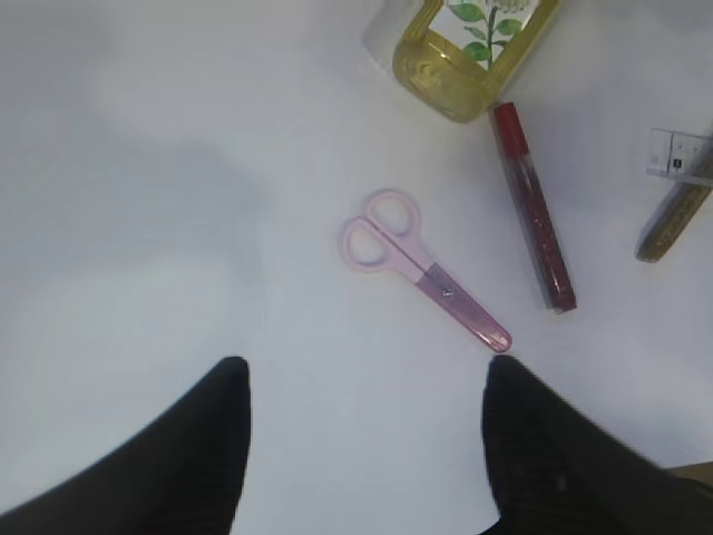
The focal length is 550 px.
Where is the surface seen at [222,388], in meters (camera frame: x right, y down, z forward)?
(-0.025, 0.025, 0.101)

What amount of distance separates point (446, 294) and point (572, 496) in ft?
0.83

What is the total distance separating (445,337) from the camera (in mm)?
331

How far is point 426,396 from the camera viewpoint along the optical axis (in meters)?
0.33

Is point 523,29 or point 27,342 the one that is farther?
point 27,342

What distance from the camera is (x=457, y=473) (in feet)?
1.08

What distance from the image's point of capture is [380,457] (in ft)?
1.07

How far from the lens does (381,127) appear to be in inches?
13.07

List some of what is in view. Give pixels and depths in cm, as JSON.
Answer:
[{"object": "bottle", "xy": [474, 50], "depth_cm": 27.6}, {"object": "pink scissors", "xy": [417, 269], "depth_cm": 32.9}]

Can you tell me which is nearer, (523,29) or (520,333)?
(523,29)

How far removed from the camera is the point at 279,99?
12.87 inches

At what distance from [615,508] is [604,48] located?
1.131ft

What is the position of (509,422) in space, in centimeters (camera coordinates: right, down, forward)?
(2.8, 3.2, 10.1)

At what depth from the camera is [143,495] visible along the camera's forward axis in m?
0.07

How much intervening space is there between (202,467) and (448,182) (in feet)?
0.89

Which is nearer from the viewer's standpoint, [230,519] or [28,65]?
[230,519]

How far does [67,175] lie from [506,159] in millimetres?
258

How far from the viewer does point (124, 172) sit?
1.042 ft
